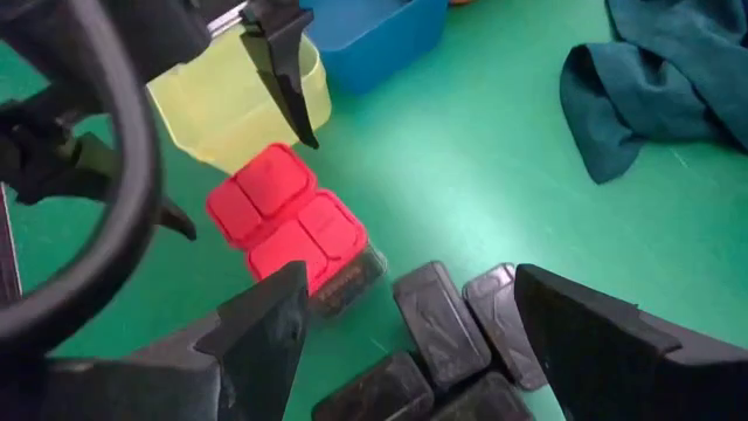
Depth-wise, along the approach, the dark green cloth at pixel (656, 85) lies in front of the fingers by 18.4cm.
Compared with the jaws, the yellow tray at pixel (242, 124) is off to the left.
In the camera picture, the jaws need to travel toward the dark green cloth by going up.
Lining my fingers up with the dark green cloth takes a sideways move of 18.6cm right.
